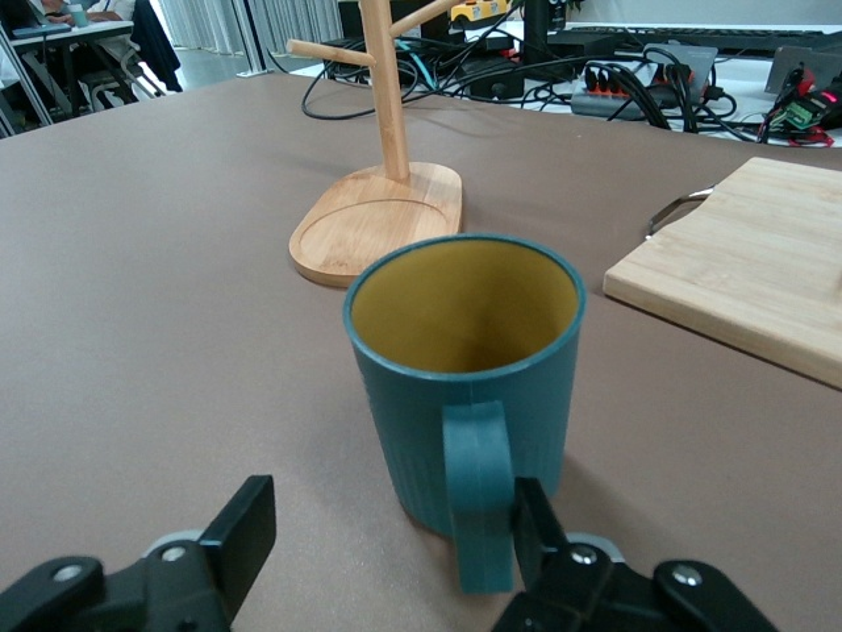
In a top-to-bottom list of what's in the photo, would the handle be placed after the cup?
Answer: yes
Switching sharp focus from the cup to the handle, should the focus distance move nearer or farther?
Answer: nearer
